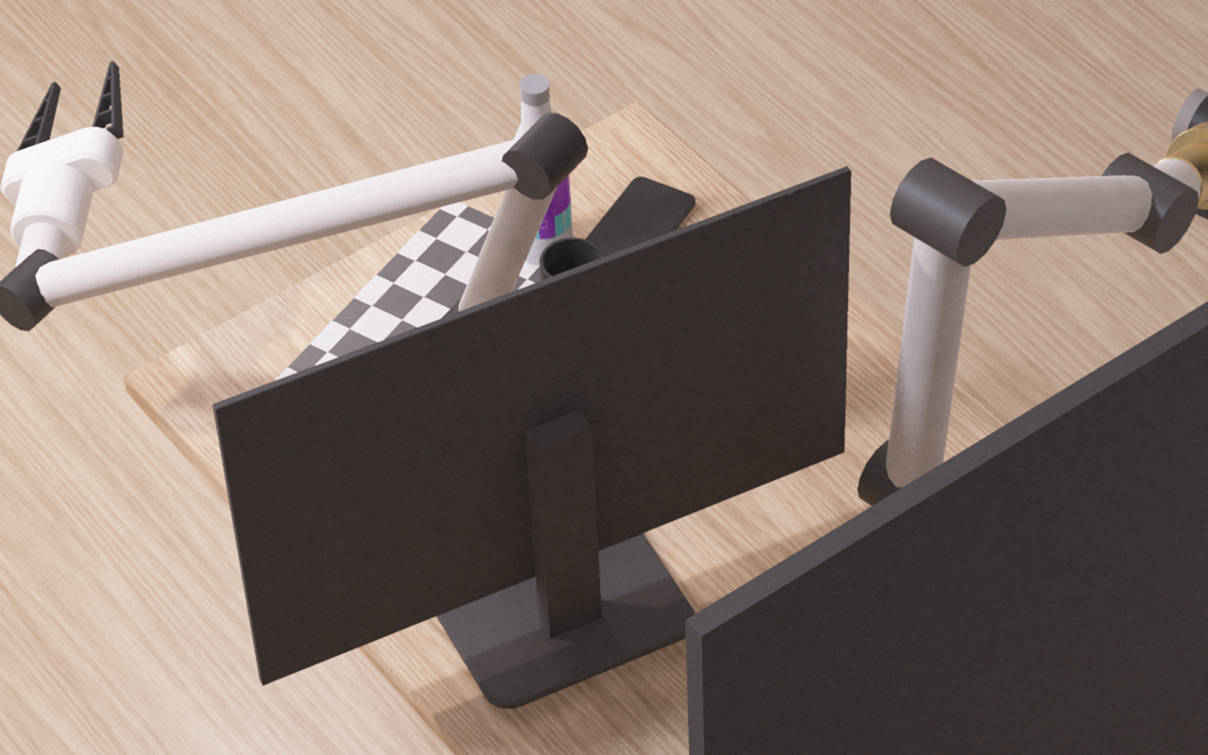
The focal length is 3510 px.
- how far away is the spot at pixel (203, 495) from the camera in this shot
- The camera is 4.40 metres from the spot at pixel (203, 495).
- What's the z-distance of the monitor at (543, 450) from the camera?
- Roughly 3.14 metres from the viewpoint.
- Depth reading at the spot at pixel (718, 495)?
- The camera is 3.35 metres from the spot at pixel (718, 495).
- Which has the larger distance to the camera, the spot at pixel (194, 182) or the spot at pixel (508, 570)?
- Farther: the spot at pixel (194, 182)
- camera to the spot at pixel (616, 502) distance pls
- 3.29 metres, roughly.
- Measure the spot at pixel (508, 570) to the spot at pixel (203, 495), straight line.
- Somewhere around 1.19 metres.
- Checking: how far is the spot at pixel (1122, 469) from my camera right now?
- Estimated at 2.89 metres.
